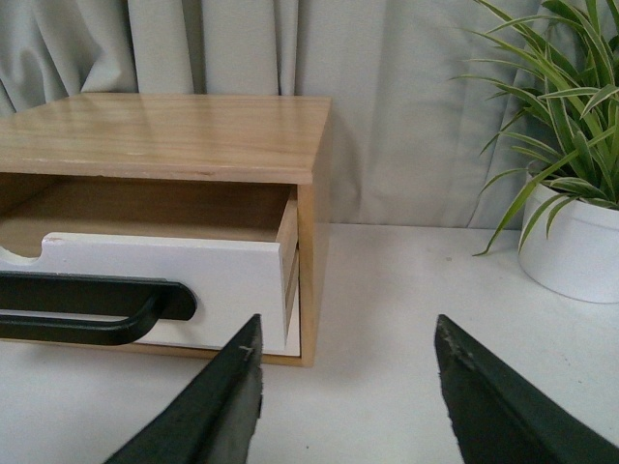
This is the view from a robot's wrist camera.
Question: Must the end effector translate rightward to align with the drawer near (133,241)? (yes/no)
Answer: no

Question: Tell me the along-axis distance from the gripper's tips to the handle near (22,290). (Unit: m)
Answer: 0.109 m

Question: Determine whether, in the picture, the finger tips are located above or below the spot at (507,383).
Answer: above

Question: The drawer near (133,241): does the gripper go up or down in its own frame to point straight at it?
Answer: down

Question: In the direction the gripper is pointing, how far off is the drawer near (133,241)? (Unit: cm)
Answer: 10.9 cm

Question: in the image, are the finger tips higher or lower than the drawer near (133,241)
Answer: lower

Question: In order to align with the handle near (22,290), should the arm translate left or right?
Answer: left

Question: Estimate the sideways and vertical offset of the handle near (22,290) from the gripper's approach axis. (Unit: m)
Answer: left: 0.184 m and down: 0.075 m

